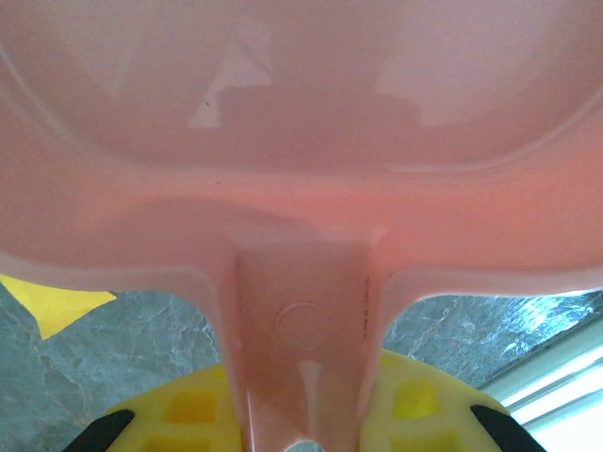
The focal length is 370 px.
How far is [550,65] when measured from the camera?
0.07 metres

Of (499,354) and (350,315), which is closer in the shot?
(350,315)

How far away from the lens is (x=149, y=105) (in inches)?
2.82

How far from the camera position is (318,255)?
58 mm

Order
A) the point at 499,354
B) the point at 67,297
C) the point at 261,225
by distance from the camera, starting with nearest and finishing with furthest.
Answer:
the point at 261,225 → the point at 67,297 → the point at 499,354

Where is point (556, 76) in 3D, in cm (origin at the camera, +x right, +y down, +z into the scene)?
(4.9, -2.8, 6.9)

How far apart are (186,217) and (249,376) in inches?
1.18

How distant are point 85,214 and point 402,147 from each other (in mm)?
60

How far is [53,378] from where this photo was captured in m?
0.18

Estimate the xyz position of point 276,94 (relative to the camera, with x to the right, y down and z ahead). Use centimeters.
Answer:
(-0.4, -2.5, 7.0)

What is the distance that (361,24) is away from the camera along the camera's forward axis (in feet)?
0.22

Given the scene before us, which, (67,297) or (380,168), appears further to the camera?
(67,297)

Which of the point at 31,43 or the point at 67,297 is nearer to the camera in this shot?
the point at 31,43

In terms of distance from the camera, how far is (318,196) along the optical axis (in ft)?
0.22

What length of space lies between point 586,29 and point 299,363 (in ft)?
0.26

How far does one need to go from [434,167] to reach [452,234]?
20mm

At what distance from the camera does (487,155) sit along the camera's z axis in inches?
2.91

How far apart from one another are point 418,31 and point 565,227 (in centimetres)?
4.2

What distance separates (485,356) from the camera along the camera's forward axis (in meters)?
0.18

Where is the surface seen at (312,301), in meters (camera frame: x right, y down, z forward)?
(0.003, 0.012, 0.061)

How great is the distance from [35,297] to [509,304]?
193 millimetres

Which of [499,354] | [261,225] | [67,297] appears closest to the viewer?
[261,225]

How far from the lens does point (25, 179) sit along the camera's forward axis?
6.6cm
